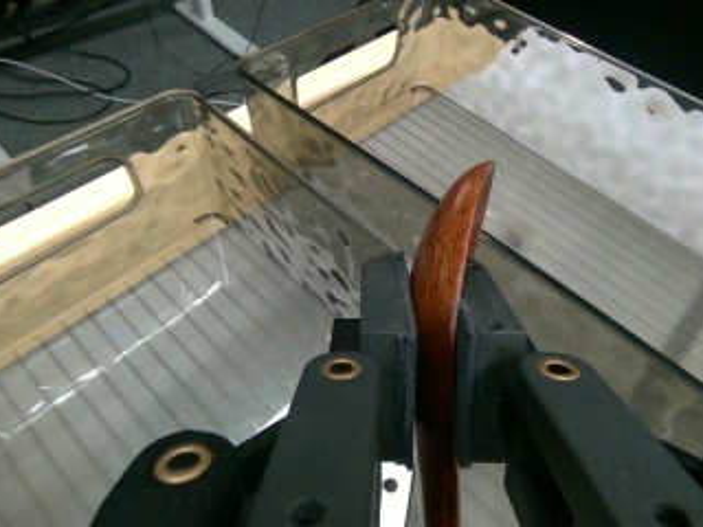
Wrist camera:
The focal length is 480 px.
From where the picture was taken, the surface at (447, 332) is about 8.3 centimetres away.
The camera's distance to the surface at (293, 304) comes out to 22.9 centimetres.
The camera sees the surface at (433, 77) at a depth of 32.8 centimetres.
